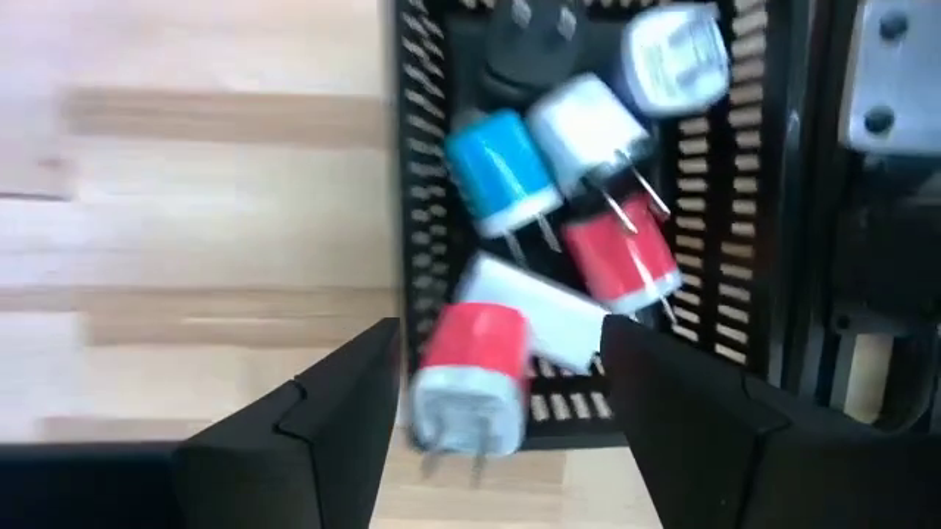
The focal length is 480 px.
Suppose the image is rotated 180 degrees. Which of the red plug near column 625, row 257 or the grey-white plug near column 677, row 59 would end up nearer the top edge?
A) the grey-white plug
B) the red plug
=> B) the red plug
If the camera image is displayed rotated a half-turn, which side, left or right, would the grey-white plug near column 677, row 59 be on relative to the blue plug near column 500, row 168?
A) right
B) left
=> B) left
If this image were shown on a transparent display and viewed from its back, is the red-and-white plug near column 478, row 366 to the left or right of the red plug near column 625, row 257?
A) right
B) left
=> A) right
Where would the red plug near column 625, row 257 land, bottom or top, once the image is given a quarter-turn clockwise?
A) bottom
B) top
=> A) bottom
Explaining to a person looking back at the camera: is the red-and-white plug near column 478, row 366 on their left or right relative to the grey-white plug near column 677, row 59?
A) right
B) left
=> A) right
